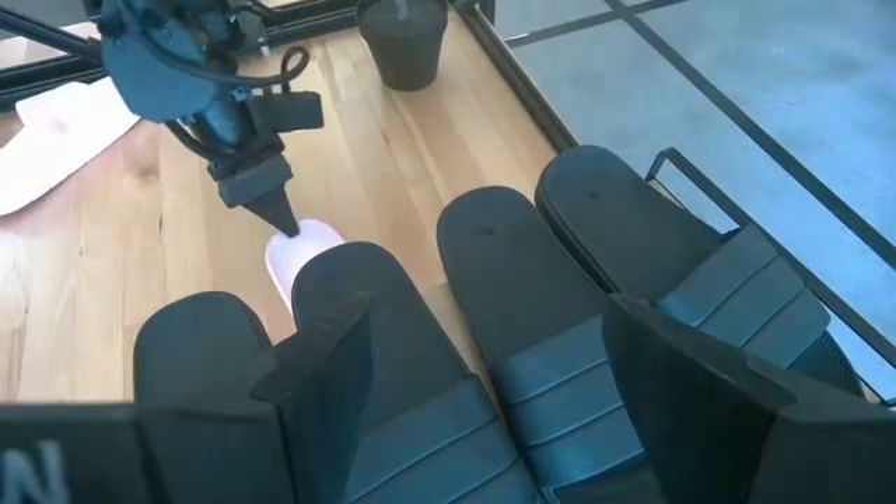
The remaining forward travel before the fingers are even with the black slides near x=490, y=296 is 155mm.
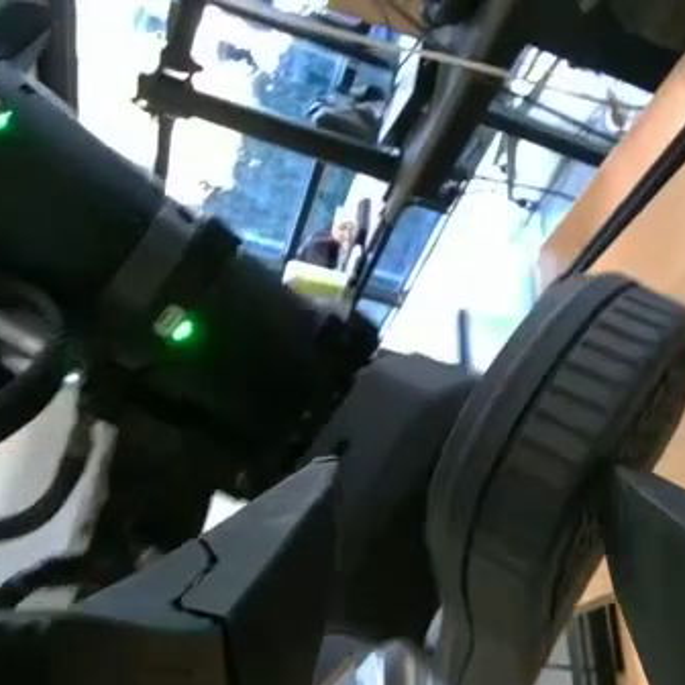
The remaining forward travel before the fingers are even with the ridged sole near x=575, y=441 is 6mm.
